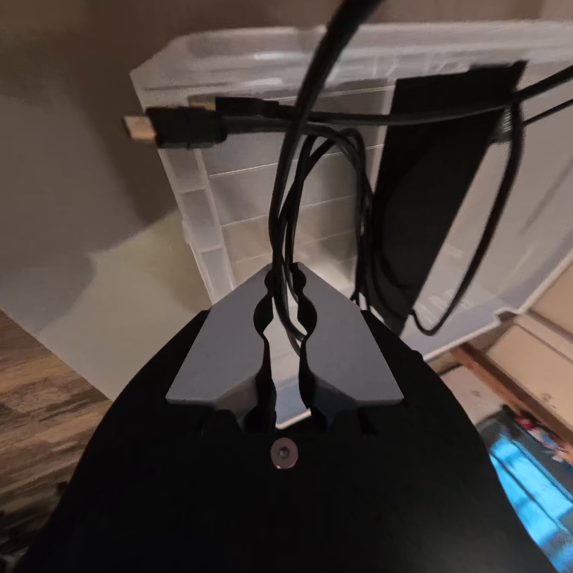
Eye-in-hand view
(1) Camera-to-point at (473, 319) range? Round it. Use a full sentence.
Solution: The camera is separated from the point at (473, 319) by 24 centimetres.
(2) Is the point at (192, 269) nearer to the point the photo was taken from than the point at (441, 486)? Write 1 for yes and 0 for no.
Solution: 0
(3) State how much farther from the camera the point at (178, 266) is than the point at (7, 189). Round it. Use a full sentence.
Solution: The additional distance from the camera to the point at (178, 266), beyond the point at (7, 189), is 6 centimetres.
